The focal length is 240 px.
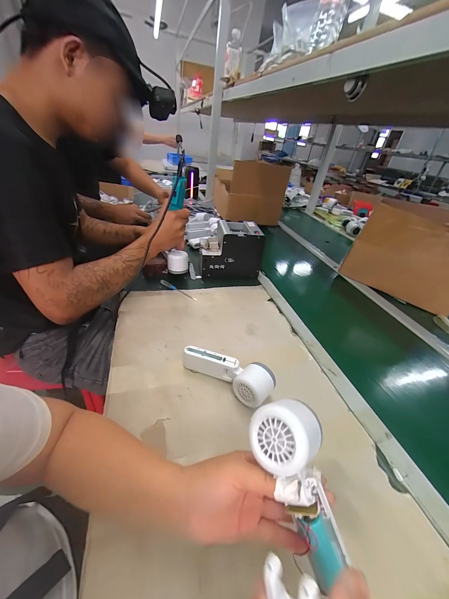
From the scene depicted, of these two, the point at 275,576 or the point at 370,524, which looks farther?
the point at 370,524

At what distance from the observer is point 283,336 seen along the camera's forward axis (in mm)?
552

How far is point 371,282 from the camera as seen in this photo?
0.833 m

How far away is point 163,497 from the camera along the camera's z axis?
0.223 metres

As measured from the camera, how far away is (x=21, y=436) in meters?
0.224

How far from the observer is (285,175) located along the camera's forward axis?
1121 millimetres

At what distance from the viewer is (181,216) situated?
0.610 meters

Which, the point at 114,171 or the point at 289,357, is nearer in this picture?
the point at 289,357

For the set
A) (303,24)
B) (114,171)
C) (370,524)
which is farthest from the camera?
(114,171)

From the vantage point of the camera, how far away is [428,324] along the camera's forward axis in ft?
2.297

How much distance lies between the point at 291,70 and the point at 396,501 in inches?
34.75

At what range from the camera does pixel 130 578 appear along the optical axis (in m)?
0.240

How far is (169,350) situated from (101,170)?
1036 mm

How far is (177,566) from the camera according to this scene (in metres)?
0.251

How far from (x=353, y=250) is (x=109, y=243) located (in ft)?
2.669

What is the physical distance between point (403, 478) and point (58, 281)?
2.091 feet

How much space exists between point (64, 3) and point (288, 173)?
912 mm

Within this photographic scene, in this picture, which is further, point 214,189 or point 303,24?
point 214,189

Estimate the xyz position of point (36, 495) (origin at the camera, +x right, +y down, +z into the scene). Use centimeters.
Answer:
(-29.7, 30.8, 37.5)

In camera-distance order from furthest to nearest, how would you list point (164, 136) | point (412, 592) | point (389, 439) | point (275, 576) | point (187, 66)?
point (187, 66), point (164, 136), point (389, 439), point (412, 592), point (275, 576)

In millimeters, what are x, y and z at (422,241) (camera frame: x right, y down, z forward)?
(560, -165, 672)

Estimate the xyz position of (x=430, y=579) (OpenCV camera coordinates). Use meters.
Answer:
(0.224, 0.305, 0.259)

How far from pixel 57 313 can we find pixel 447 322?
0.992m
